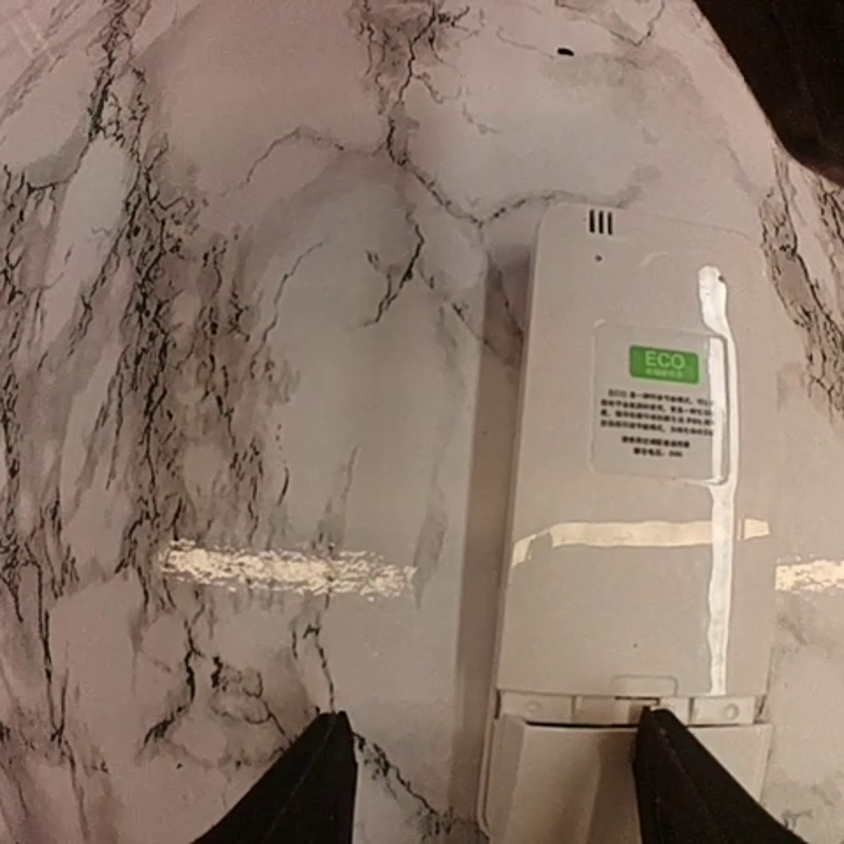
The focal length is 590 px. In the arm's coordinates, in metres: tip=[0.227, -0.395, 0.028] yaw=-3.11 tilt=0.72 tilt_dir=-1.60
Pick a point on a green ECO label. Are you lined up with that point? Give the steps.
Green ECO label: pixel (662, 364)
Going straight down, the gripper lands at: (491, 733)
Offset right in the image ≈ 0.036 m
Offset up in the image ≈ 0.071 m
Image right, in the arm's axes = (cos(yaw), sin(yaw)) = (cos(-3.11), sin(-3.11)) = (-1.000, -0.032)
Image up, in the arm's axes = (-sin(yaw), cos(yaw)) = (0.032, -1.000)
Move = offset right × image right + offset up × image up = 0.036 × (-1.000, -0.032) + 0.071 × (0.032, -1.000) = (-0.034, -0.072) m
Goal = tip + move = (0.227, -0.395) + (-0.034, -0.072) = (0.193, -0.467) m
Length of the move = √((-0.034)² + (-0.072)²) = 0.080 m
Lined up (within 0.02 m)? 0.080 ≥ 0.02, so no
